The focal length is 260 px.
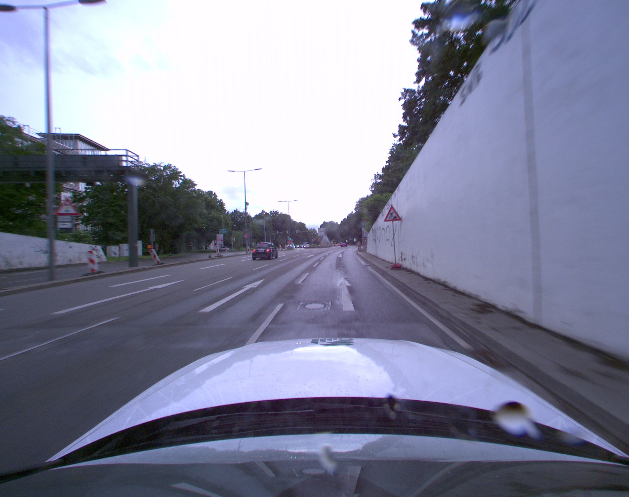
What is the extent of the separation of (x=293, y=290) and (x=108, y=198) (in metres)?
39.0

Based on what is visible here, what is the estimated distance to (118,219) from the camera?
118ft

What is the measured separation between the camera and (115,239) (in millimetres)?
34654

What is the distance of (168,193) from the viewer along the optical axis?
1660 inches

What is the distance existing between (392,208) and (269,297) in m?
7.55

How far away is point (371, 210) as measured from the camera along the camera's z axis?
66.0 ft

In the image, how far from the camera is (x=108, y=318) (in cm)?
564

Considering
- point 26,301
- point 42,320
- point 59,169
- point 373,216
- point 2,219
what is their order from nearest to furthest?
point 42,320
point 26,301
point 59,169
point 373,216
point 2,219

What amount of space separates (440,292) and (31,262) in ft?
99.4

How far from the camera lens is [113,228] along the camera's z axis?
116 feet

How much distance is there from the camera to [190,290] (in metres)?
8.48

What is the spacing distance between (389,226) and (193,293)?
35.6 feet

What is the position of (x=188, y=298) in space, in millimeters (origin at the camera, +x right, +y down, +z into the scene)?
(-3468, 1359, 7471)

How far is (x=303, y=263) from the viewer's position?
682 inches

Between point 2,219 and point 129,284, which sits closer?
point 129,284

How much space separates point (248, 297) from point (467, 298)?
18.0 feet

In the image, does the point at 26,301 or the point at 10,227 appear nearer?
the point at 26,301

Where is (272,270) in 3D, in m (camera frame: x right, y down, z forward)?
(-2.16, 1.12, 14.00)

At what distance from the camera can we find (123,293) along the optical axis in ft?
27.3

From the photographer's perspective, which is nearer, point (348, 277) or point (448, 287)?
point (448, 287)

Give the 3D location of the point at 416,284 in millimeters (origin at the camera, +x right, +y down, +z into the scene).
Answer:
(3104, 1080, 7679)

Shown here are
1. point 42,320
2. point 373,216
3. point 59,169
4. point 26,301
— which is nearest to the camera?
point 42,320

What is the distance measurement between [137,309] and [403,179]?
34.5ft
